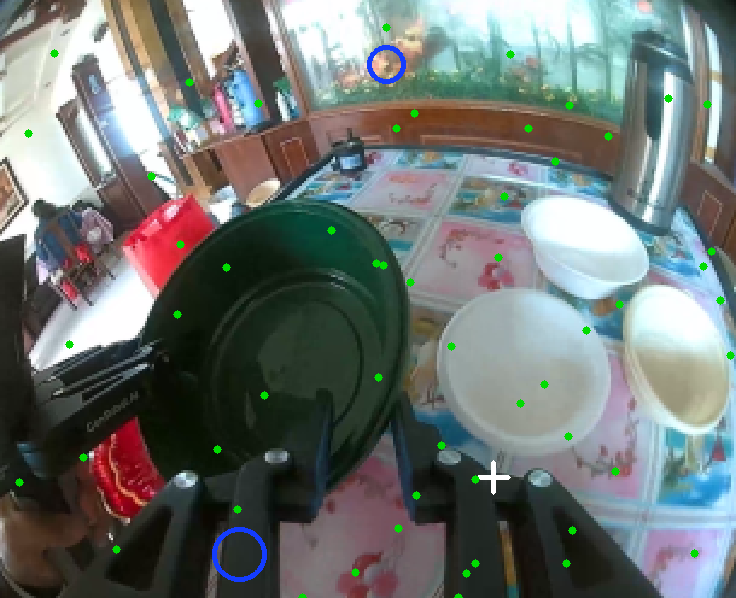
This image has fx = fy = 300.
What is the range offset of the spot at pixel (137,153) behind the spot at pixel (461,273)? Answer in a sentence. Relative to the camera, the spot at pixel (137,153) is deeper than the spot at pixel (461,273) by 2167 millimeters.
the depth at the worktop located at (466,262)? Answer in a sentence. Looking through the camera, the worktop located at (466,262) is about 322 millimeters away.
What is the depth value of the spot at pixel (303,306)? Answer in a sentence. From the lens, the spot at pixel (303,306) is about 196 millimeters away.
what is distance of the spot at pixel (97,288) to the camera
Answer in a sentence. Seen from the camera, the spot at pixel (97,288) lies at a depth of 2220 millimeters.
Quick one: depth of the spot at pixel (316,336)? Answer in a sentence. From the lens, the spot at pixel (316,336) is about 184 millimeters away.
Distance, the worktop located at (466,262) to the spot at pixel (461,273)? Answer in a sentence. The spot at pixel (461,273) lies at a distance from the worktop located at (466,262) of about 18 millimeters.
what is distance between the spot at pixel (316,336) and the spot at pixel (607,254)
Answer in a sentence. As the crow flies, the spot at pixel (316,336) to the spot at pixel (607,254) is 323 millimeters.
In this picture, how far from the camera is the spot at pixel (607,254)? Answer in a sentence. The estimated depth of the spot at pixel (607,254) from the camera is 265 millimeters.
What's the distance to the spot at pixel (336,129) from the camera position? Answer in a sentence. In camera coordinates, the spot at pixel (336,129) has a depth of 1261 millimeters.
